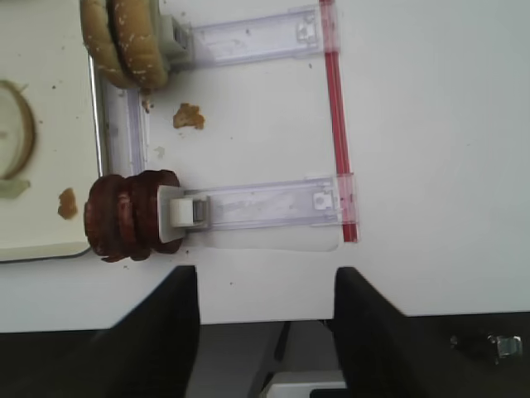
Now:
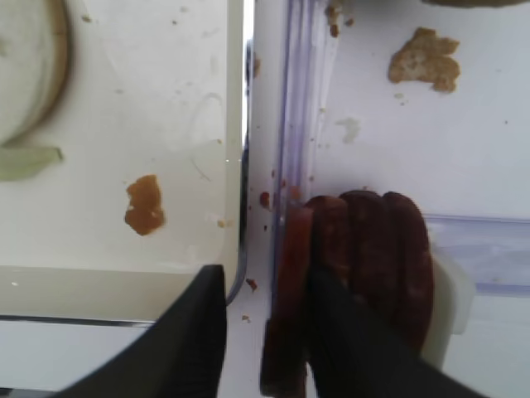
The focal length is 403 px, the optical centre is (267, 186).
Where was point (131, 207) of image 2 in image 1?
[60, 205]
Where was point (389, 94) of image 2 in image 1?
[176, 134]
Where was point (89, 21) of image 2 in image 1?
[42, 122]
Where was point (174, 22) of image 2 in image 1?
[77, 117]
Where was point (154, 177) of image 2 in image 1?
[71, 188]
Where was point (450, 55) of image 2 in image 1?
[198, 113]
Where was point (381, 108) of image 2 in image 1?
[173, 140]
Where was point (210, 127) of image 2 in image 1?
[96, 160]
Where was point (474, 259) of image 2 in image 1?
[236, 211]
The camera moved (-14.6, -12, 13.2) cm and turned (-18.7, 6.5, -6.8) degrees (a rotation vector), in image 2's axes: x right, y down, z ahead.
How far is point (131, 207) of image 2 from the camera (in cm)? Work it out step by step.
Same point in image 1: (60, 205)
Lens distortion: small
Corrected for the turn = (60, 205) rotated by (18.7, -6.5, 6.8) degrees = (-7, 36)
Shift in y = 36 − 207 = -171 px
Pixels from centre = 36 − 186 = -150 px
Depth = (focal length × move down − pixels from centre × move ahead) / shift = (403 × (-12) − (-150) × 13.2) / (-171) = (-4836 − (-1980)) / (-171) = -2856 / (-171) = 16.7 cm
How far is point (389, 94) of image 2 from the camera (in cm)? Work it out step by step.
Same point in image 1: (176, 134)
Lens distortion: small
Corrected for the turn = (176, 134) rotated by (18.7, -6.5, 6.8) degrees = (130, -31)
Shift in x = 130 − 389 = -259 px
Pixels from centre = 130 − 267 = -137 px
Depth = (focal length × move right − pixels from centre × move ahead) / shift = (403 × (-14.6) − (-137) × 13.2) / (-259) = (-5883.8 − (-1808.4)) / (-259) = -4075.4 / (-259) = 15.7 cm
